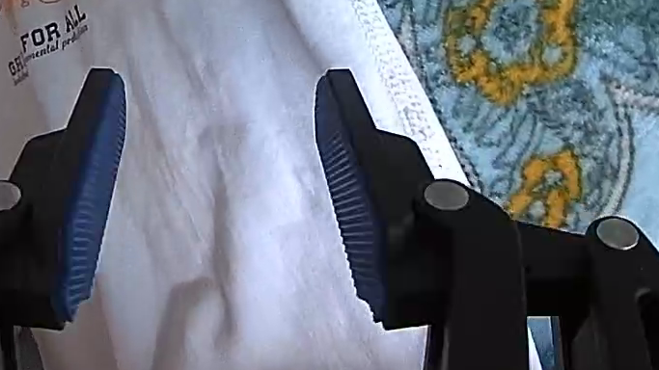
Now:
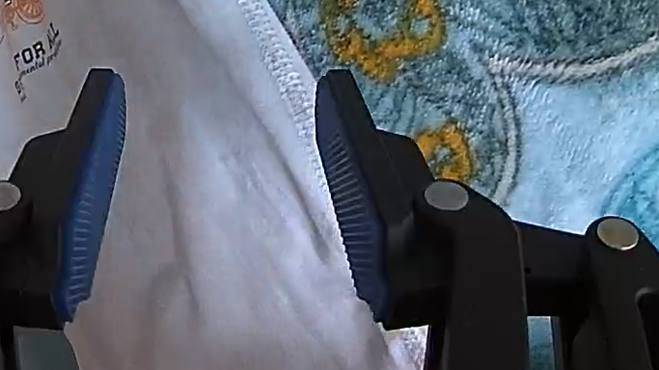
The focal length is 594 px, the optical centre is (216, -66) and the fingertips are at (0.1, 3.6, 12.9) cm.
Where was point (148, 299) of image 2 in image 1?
[166, 308]
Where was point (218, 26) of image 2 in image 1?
[334, 36]
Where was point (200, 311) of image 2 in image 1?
[236, 327]
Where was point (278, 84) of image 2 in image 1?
[395, 102]
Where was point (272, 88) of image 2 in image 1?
[389, 106]
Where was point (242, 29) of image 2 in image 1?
[360, 42]
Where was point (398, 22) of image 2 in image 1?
[530, 48]
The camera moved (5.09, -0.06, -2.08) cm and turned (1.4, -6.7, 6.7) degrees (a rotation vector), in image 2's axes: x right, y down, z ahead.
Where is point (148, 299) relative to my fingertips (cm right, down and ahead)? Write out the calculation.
Match in image 1: (166, 308)
Lens distortion: too large to triangulate
Depth ~ 22.0 cm
Right of the camera ~ -3.0 cm
Down from the camera ~ 15.8 cm
From the fingertips = (right, down, depth) - fingertips = (-3.0, 15.8, 22.0) - (0.1, 3.6, 12.9) = (-3.1, 12.2, 9.1) cm
Would closing now pinch that exact spot? no
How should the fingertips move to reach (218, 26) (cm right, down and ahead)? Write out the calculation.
Match in image 1: (334, 36)
Lens distortion: small
Corrected for the turn = (334, 36) rotated by (-1.4, 6.7, -6.7) degrees = (421, 35)
Shift in x = 421 - 218 = 203 px
Pixels from centre = 421 - 216 = 205 px
Depth = (focal length * move right - pixels from centre * move ahead) / shift = (594 * 5.09 - 205 * (-2.08)) / 203 = (3023.46 - (-426.4)) / 203 = 3449.86 / 203 = 17.0 cm
Right of the camera = (x - centre x) * depth / focal length = (218 - 216) * 17.0 / 594 = 0.1 cm
Down from the camera = (y - centre y) * depth / focal length = (26 - (-66)) * 17.0 / 594 = 2.6 cm
From the fingertips = (right, down, depth) - fingertips = (0.1, 2.6, 17.0) - (0.1, 3.6, 12.9) = (0.0, -1.0, 4.1) cm
Would closing now pinch that exact spot? no
